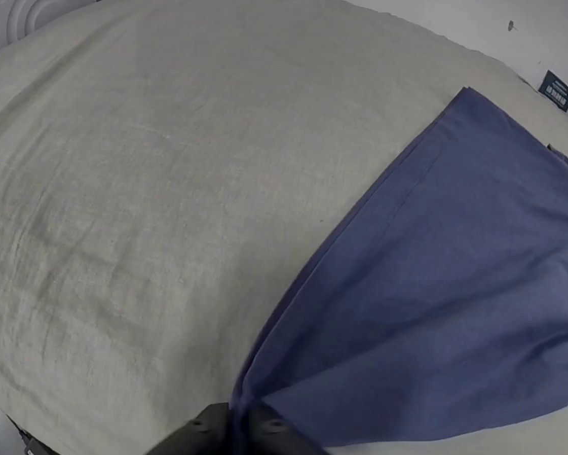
nearer to lens (the spot at (164, 114) / the spot at (64, 426)) = The spot at (64, 426).
depth of the spot at (306, 155) = 20.6 cm.
nearer item, the spot at (137, 276) vs the spot at (125, 115) = The spot at (137, 276).
the spot at (413, 203) depth estimate = 19.4 cm.
